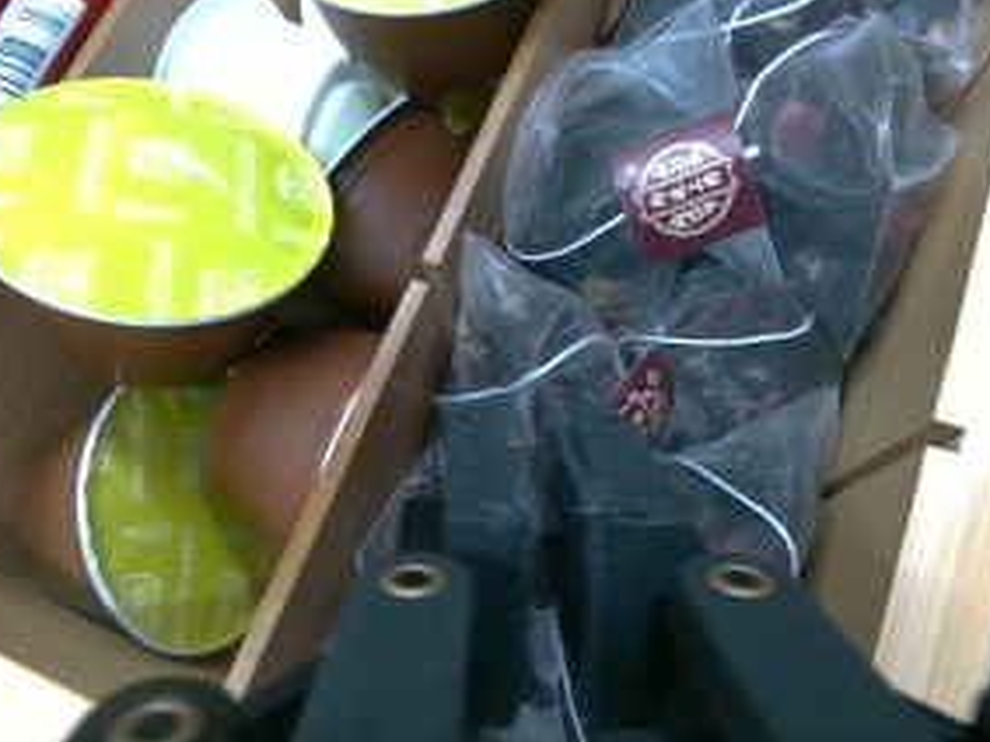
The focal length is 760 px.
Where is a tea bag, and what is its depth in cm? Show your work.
Location: (844, 127)
Edge pixels: (770, 228), (953, 133)
Size in pixels = sqrt((953 - 770)^2 + (228 - 133)^2) = 206 px
Physical size ≈ 3.1 cm
Distance from the camera = focal length * physical size / size in pixels = 760 * 3.1 / 206 = 11.4 cm
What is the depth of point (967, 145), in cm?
11.4
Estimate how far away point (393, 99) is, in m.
0.146
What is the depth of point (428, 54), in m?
0.119
